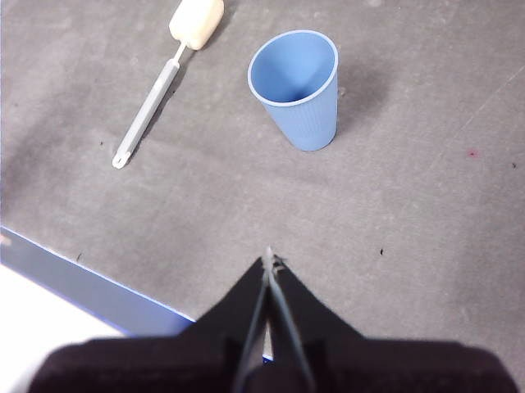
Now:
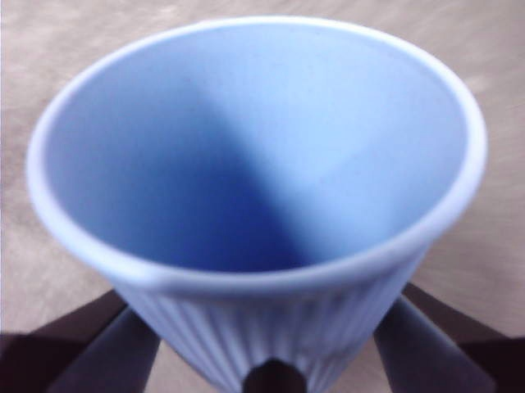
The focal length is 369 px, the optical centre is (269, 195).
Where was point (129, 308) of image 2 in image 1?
on the gripper
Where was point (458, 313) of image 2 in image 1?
on the gripper
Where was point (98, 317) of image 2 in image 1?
on the gripper
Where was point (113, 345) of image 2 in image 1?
on the gripper
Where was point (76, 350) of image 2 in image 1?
on the gripper
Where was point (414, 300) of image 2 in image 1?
on the gripper
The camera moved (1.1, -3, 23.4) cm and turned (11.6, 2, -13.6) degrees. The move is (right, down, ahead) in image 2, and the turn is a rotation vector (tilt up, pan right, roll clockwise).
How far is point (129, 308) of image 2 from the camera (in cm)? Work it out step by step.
In image 1: it moves with the camera, so can't triangulate
Depth ≈ 9.9 cm
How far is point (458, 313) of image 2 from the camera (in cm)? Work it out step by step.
In image 1: it moves with the camera, so can't triangulate
Depth ≈ 9.3 cm
